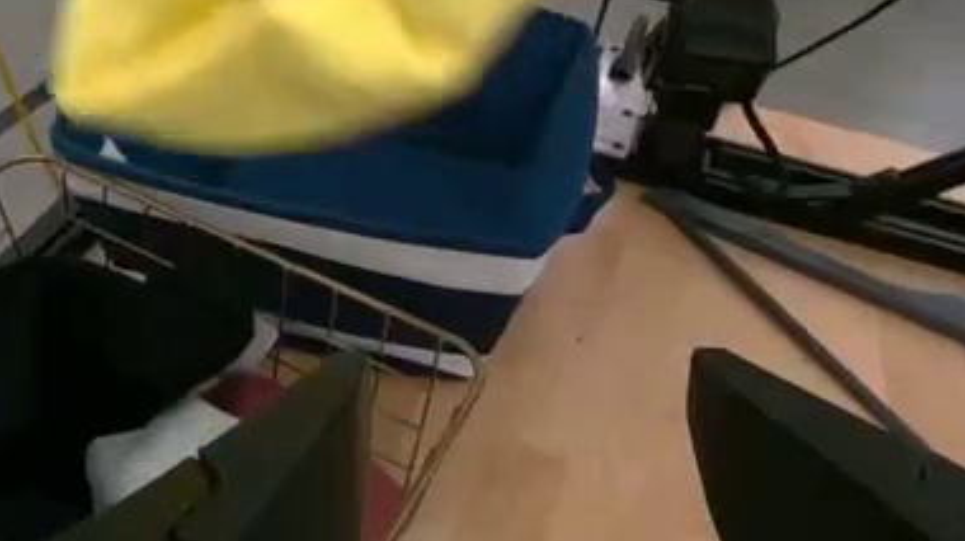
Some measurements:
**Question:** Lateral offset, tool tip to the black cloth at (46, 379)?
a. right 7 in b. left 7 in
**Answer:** b.

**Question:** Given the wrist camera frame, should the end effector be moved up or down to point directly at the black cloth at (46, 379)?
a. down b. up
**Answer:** a.

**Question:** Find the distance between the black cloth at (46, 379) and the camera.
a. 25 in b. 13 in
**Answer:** b.

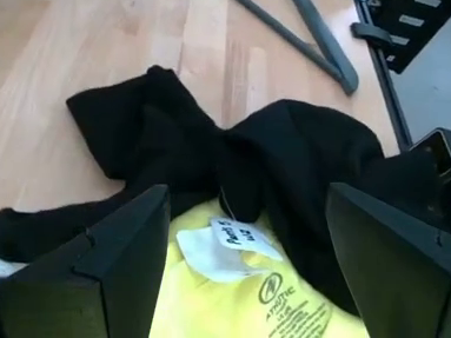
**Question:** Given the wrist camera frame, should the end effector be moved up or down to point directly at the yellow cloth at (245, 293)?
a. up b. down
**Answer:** b.

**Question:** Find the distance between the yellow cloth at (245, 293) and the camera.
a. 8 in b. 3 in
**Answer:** a.

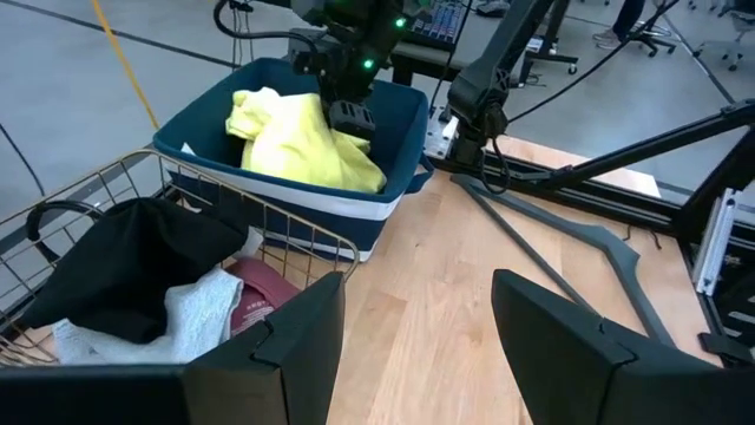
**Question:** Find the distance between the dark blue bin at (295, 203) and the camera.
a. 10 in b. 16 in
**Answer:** b.

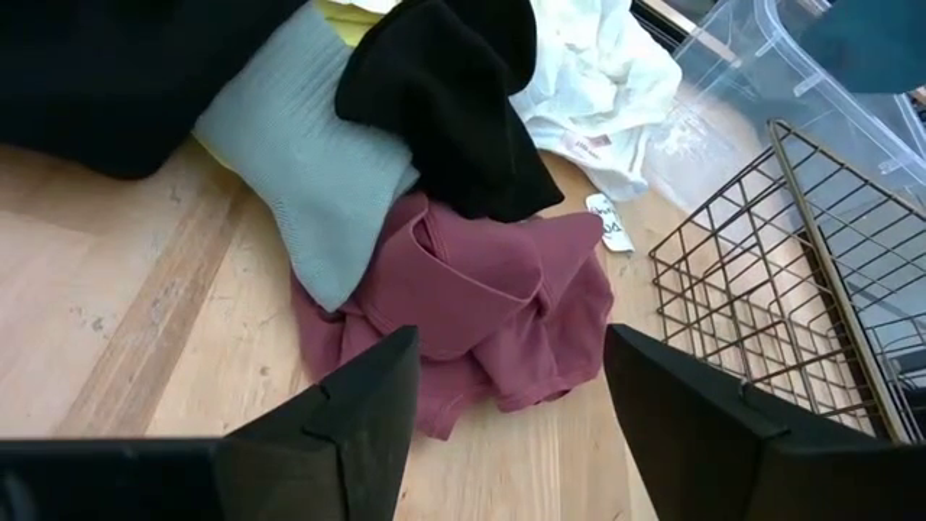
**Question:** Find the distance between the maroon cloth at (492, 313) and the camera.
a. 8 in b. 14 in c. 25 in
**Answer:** a.

